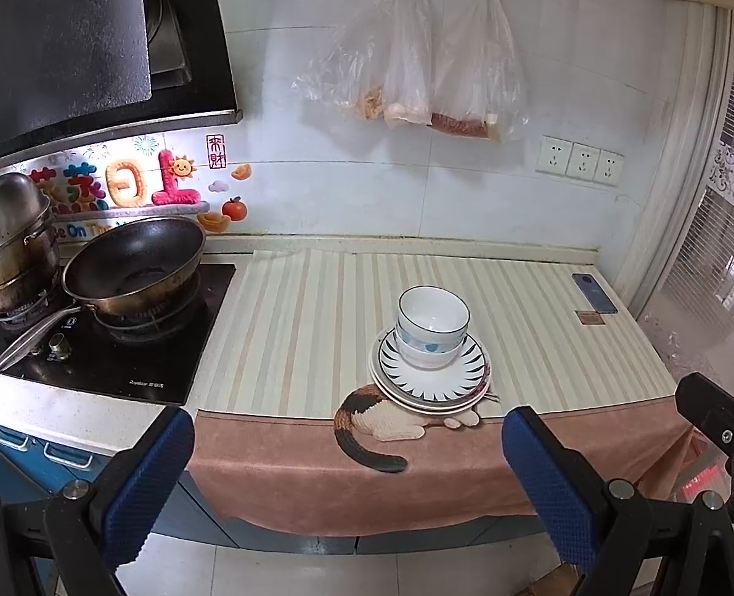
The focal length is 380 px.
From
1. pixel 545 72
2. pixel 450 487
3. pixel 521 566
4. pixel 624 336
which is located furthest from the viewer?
pixel 521 566

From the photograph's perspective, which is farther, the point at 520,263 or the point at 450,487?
the point at 520,263

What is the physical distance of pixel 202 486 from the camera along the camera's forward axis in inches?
19.81

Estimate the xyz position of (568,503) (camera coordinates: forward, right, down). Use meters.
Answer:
(0.070, 0.048, 0.048)

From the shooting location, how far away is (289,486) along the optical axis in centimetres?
49.1

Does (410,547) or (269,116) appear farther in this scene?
(410,547)

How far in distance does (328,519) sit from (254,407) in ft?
0.76

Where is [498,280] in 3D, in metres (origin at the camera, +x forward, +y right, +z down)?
(0.861, 0.315, -0.041)

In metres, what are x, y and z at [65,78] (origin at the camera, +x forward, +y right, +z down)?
(0.395, -0.499, -0.371)

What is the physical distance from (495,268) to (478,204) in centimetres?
16.5

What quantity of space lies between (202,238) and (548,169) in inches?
30.83

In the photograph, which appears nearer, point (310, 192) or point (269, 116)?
point (269, 116)

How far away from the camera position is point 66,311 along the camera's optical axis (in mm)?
473

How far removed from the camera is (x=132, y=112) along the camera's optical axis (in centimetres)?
57.1

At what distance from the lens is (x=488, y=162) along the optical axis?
0.78 m

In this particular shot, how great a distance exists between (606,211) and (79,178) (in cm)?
140.3

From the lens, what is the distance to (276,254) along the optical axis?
34.85 inches

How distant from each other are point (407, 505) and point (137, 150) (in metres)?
0.92

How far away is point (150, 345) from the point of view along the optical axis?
2.042ft

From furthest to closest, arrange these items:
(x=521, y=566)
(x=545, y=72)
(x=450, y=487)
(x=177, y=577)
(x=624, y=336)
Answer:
1. (x=521, y=566)
2. (x=177, y=577)
3. (x=624, y=336)
4. (x=545, y=72)
5. (x=450, y=487)

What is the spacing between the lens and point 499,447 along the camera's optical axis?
0.52 metres

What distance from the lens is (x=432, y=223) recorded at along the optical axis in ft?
2.90

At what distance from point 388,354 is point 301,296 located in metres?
0.25
